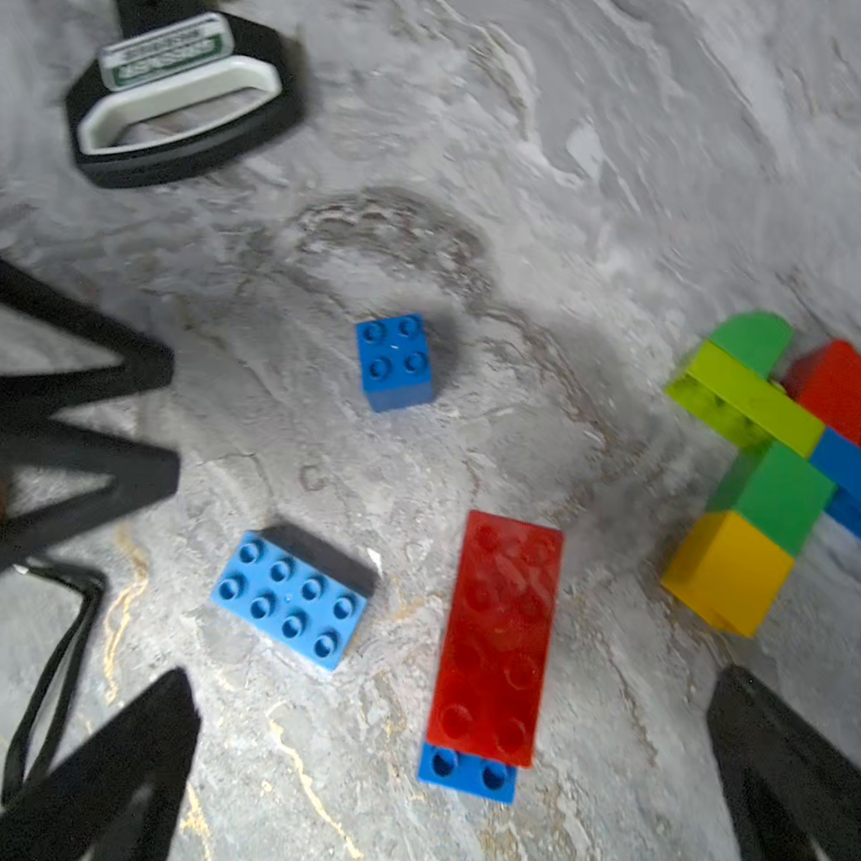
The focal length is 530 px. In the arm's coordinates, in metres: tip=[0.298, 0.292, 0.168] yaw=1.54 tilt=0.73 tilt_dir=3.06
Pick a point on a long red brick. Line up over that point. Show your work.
Long red brick: at (497, 634)
Going straight down, the gripper lands at: (451, 648)
Gap right in the image ≈ 0.014 m
Gap up in the image ≈ 0.003 m
Image right, in the arm's axes = (cos(yaw), sin(yaw)) = (cos(1.54), sin(1.54)) = (0.031, 1.000)
Image up, in the arm's axes = (-sin(yaw), cos(yaw)) = (-1.000, 0.031)
Move = gap right · image right + gap up · image up = 0.014 · (0.031, 1.000) + 0.003 · (-1.000, 0.031) = (-0.003, 0.014) m
Goal = tip + move = (0.298, 0.292) + (-0.003, 0.014) = (0.295, 0.306) m
Distance to move = √((-0.003)² + 0.014²) = 0.014 m
Lined up before the move (within 0.02 m)? 0.014 < 0.02, so yes
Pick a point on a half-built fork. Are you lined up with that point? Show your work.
Half-built fork: at (809, 448)
Going straight down, the gripper lands at: (451, 648)
Gap right in the image ≈ 0.164 m
Gap up in the image ≈ 0.070 m
Image right, in the arm's axes = (cos(yaw), sin(yaw)) = (cos(1.54), sin(1.54)) = (0.031, 1.000)
Image up, in the arm's axes = (-sin(yaw), cos(yaw)) = (-1.000, 0.031)
Move = gap right · image right + gap up · image up = 0.164 · (0.031, 1.000) + 0.070 · (-1.000, 0.031) = (-0.065, 0.166) m
Goal = tip + move = (0.298, 0.292) + (-0.065, 0.166) = (0.233, 0.458) m
Distance to move = √((-0.065)² + 0.166²) = 0.178 m
Lined up (within 0.02 m)? 0.178 ≥ 0.02, so no
